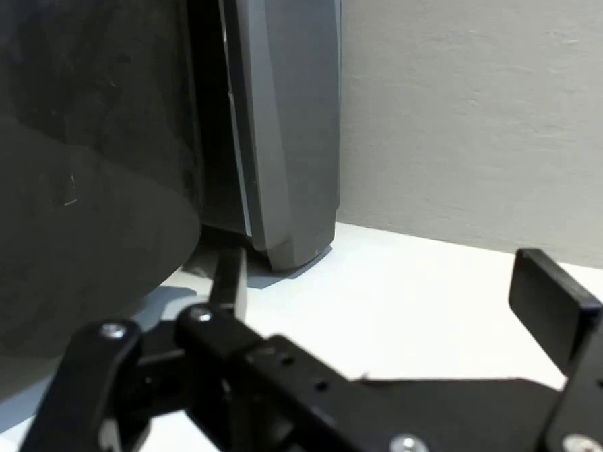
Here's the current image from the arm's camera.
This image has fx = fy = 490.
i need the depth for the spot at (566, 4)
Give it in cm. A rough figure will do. 62 cm
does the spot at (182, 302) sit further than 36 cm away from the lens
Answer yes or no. yes
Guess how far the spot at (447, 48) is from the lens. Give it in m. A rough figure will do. 0.70 m
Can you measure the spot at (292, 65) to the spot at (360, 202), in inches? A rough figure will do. 12 in
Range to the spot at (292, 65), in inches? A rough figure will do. 24 in
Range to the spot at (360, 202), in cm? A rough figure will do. 85 cm
